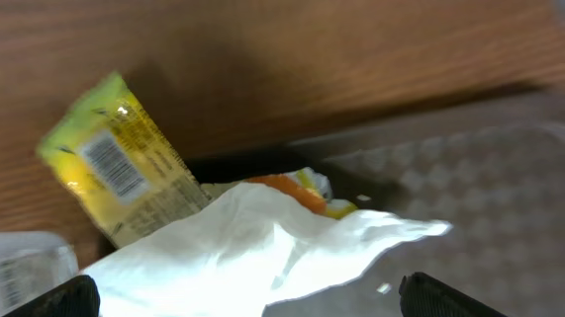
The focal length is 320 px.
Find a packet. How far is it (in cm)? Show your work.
Location: (106, 151)
Edge pixels: (72, 106), (161, 226)
Span in pixels = √((161 − 72)² + (226 − 106)²) = 149 px
Real span ≈ 6.2 cm
Distance from the camera = focal length × real span ÷ span in pixels = 320 × 6.2 ÷ 149 = 13.3 cm
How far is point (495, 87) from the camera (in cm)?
19.0
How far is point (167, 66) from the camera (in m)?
0.186
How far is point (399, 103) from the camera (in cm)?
18.8
